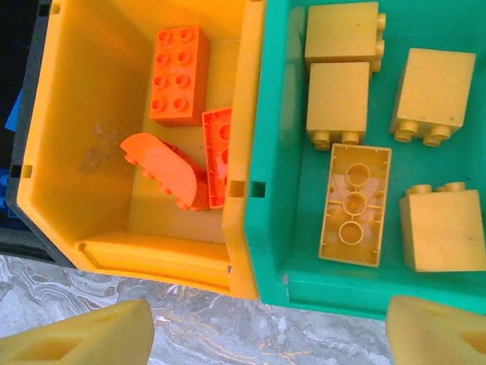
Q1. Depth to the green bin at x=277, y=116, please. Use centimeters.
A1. roughly 13.5 cm

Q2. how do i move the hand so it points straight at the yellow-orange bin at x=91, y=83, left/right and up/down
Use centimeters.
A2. 10.4 cm left / 4.9 cm up

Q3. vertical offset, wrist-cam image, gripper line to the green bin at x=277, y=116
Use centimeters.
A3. 4.2 cm up

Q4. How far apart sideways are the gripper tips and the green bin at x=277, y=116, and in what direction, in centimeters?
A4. 0.4 cm right

